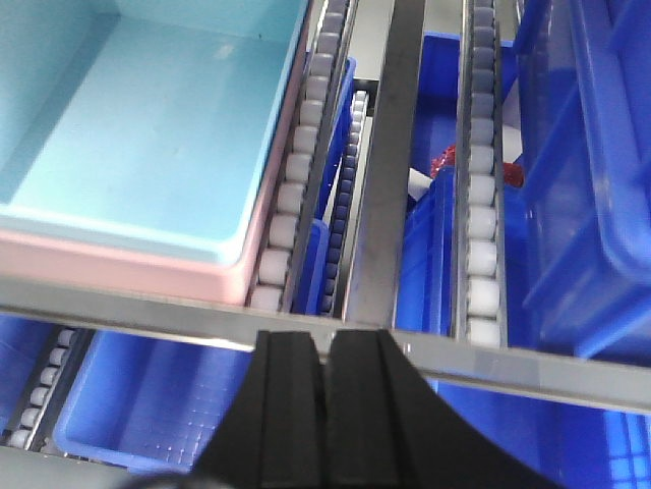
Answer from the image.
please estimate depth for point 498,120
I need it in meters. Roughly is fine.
about 0.52 meters

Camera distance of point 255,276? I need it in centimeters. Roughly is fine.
about 43 centimeters

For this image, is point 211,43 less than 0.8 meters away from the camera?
yep

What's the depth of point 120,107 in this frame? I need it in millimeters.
about 477 millimeters

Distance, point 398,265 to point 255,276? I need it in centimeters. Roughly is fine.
about 12 centimeters

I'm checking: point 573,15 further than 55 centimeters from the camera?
nope

